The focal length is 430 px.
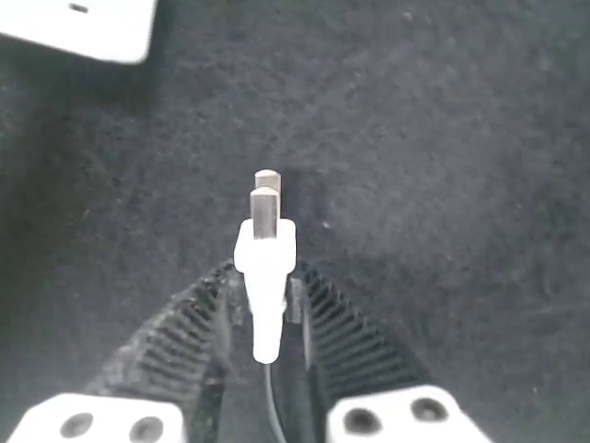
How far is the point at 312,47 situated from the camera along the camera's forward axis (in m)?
0.109

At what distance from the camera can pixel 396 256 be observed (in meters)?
0.126

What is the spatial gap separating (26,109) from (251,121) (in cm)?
6.0

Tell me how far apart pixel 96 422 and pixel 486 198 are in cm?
10.8

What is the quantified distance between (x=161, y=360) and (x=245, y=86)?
70 mm

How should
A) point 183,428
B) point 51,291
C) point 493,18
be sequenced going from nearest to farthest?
point 183,428 < point 493,18 < point 51,291

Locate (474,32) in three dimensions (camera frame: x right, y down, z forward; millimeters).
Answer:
(46, -48, 109)

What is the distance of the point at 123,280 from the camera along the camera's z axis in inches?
5.06

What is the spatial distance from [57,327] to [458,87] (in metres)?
0.137

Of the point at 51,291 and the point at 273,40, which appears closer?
the point at 273,40

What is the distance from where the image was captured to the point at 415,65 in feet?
0.364

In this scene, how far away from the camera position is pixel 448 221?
123 mm

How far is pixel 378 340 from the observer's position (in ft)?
0.305

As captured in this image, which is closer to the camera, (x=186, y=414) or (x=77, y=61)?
(x=186, y=414)

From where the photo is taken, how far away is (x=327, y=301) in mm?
105

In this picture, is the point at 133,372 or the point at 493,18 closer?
the point at 133,372

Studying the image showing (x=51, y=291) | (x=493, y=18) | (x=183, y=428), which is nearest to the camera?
(x=183, y=428)

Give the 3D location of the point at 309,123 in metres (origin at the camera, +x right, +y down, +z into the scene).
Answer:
(0.004, -0.026, 0.115)

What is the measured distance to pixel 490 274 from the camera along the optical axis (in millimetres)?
128

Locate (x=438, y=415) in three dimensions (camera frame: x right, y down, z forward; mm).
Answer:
(25, 34, 76)

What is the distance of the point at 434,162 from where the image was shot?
0.118 m

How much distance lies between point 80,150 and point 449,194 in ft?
0.339

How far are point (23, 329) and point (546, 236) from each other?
0.525 ft
